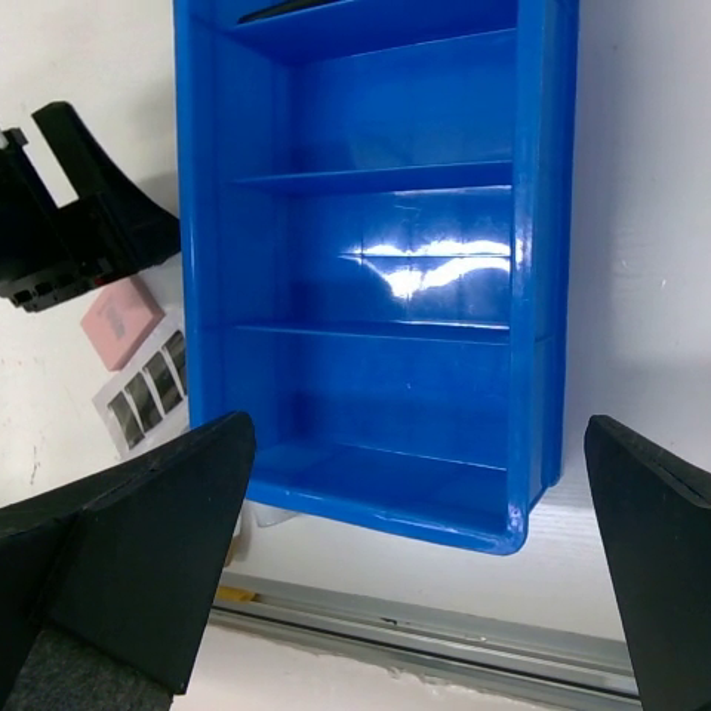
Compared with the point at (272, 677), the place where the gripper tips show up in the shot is higher.
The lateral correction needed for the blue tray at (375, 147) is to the left.
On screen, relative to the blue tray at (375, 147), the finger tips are lower.
